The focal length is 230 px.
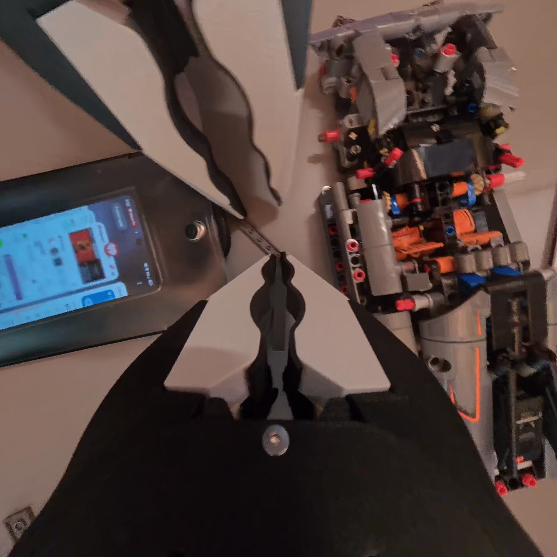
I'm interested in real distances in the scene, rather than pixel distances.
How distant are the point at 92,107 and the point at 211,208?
0.212 ft

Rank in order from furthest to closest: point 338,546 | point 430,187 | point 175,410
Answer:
point 430,187 → point 175,410 → point 338,546

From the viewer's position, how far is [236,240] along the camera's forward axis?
0.528ft

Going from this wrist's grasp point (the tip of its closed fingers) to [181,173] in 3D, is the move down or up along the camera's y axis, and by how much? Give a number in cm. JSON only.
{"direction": "up", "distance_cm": 3.5}

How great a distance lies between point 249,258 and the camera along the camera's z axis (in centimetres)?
16.1

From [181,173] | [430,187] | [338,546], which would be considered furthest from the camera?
[430,187]

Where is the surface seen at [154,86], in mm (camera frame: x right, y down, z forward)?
(-44, -67, 82)

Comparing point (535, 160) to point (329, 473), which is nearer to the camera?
point (329, 473)

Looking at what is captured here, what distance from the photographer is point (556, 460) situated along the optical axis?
0.12m

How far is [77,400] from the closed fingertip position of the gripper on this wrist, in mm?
167

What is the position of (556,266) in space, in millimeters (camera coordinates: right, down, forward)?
(195, -9, 164)

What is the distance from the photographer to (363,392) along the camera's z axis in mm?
63

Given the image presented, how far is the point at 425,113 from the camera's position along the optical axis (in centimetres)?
13.1

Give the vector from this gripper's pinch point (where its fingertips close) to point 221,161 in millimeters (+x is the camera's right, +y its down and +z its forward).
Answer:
(-39, -65, 7)

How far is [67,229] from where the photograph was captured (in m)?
0.14

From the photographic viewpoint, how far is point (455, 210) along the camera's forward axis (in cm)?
14.9

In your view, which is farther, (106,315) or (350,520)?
(106,315)

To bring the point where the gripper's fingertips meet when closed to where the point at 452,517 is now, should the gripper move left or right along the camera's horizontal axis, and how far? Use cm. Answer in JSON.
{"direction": "right", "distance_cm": 2.9}

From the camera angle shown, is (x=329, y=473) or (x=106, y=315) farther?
(x=106, y=315)

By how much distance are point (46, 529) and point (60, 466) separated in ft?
0.58

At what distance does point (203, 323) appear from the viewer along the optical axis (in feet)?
0.27

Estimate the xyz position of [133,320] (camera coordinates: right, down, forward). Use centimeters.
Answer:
(-9.0, 2.6, 14.4)

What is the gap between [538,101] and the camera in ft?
0.54

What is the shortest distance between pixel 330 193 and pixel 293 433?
120mm

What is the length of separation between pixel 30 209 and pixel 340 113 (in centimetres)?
20.8

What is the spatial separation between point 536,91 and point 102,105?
0.880 ft

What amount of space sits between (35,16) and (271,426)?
12.7 centimetres
